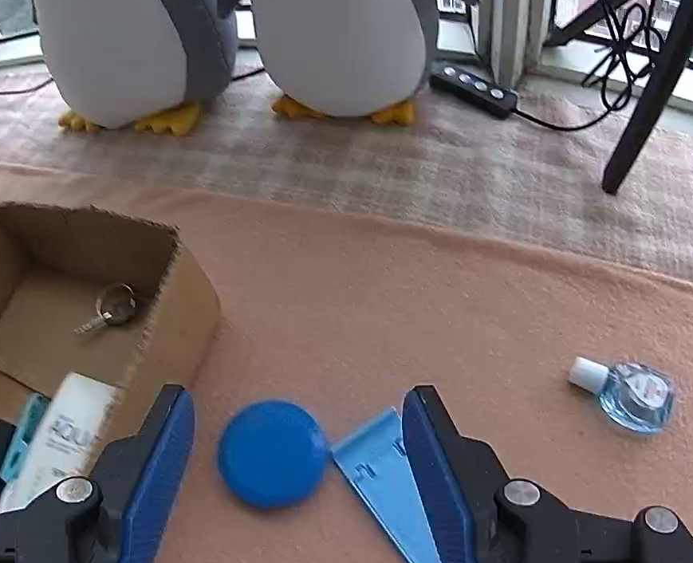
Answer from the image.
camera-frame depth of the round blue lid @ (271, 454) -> 0.208 m
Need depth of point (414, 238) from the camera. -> 0.278 m
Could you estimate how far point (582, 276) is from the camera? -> 0.252 m
